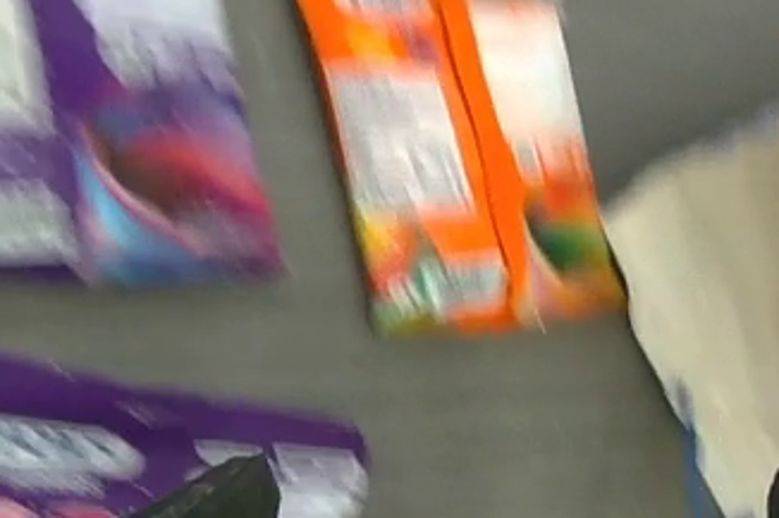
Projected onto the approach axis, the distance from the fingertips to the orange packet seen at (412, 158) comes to 22.1 cm.
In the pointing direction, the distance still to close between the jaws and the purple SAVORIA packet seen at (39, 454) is 7.1 cm.
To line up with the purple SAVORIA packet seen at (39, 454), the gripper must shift left.
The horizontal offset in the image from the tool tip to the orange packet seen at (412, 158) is 4.6 cm left.
